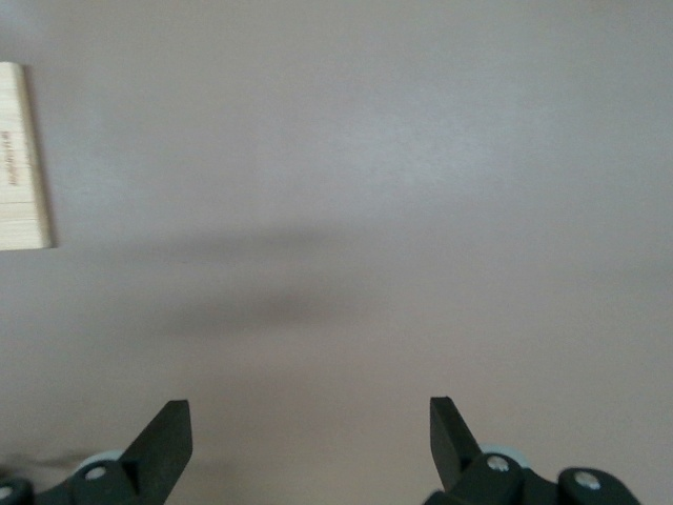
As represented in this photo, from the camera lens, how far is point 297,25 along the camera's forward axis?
1.664 ft

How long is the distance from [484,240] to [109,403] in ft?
1.93

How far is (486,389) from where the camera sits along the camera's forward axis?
576 mm

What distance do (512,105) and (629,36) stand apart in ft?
0.52

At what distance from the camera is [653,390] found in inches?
22.30

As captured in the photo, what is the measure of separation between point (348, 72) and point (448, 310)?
342 mm

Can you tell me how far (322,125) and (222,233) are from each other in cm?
19.6

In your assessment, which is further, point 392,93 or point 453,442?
point 392,93

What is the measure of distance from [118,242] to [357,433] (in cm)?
43.6

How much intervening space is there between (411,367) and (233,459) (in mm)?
302

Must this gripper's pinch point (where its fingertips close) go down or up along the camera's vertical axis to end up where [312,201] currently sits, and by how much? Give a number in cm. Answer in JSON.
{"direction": "up", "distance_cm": 13.0}

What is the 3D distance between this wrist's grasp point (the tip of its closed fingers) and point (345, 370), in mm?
430

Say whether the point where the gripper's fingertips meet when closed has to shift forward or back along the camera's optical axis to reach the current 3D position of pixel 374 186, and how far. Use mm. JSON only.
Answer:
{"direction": "forward", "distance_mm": 372}

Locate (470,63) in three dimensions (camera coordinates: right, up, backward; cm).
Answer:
(16.5, 23.9, -50.6)

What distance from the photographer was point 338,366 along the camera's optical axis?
0.58 meters

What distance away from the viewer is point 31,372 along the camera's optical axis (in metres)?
0.59

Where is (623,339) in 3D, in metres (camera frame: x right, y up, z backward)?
(0.392, -0.118, -0.556)

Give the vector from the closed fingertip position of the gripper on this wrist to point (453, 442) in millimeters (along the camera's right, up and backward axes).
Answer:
(44, 5, 47)

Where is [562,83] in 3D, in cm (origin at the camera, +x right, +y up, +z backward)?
(28.0, 21.4, -50.6)

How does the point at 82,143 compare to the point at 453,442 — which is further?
the point at 82,143

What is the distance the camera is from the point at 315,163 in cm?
53.4

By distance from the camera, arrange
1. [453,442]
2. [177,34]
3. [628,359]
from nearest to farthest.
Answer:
[453,442]
[177,34]
[628,359]

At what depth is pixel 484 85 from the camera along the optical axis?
0.51 meters

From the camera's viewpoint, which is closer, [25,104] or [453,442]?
[453,442]

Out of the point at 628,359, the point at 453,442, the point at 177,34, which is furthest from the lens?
the point at 628,359

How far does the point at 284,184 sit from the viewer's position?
54.0 cm

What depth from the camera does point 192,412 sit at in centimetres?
59.7
